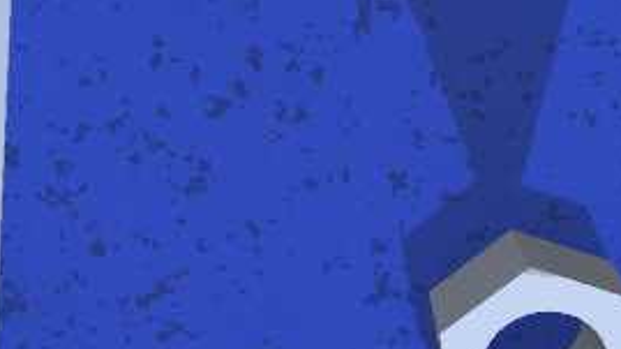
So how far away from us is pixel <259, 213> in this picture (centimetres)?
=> 13.2 centimetres
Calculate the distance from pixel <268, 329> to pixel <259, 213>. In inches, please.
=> 0.7 inches
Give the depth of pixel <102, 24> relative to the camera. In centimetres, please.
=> 12.4 centimetres
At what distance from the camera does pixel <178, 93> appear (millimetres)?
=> 127 millimetres
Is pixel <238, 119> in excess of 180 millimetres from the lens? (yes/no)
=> No
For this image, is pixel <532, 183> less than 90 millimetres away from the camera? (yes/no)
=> No
